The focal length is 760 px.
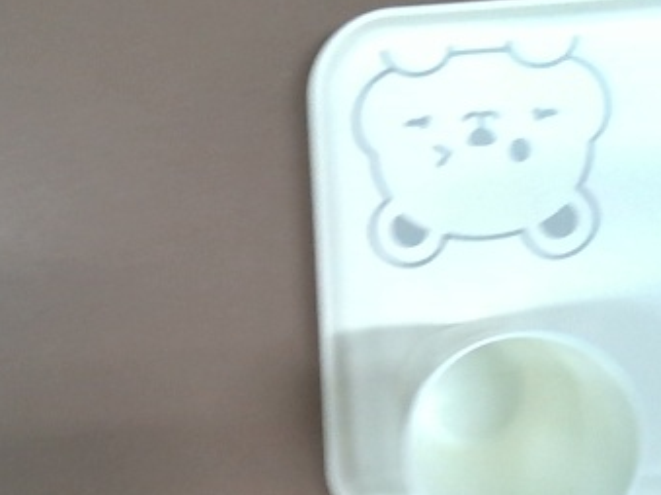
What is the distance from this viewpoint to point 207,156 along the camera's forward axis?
32.4 cm

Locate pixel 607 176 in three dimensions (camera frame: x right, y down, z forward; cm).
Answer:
(11.2, -2.8, 33.0)

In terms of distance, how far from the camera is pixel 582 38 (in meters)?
0.326

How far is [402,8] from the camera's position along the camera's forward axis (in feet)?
1.025

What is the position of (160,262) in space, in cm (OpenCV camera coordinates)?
(-7.4, 0.6, 32.5)

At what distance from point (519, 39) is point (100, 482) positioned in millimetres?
262

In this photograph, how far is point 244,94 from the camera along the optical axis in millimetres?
323

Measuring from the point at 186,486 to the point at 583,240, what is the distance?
0.663 ft

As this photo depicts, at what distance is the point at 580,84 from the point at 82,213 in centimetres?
21.4

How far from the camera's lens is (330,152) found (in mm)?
322

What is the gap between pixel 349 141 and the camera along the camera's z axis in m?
0.323

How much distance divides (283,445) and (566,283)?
13.9 centimetres

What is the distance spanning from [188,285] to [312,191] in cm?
6.7

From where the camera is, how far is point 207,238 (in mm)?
325

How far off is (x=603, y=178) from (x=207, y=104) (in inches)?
6.57

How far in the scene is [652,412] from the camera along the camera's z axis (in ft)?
1.102

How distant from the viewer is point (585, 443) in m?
0.325

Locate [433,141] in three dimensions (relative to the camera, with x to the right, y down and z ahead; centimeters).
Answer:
(4.2, -4.3, 32.5)
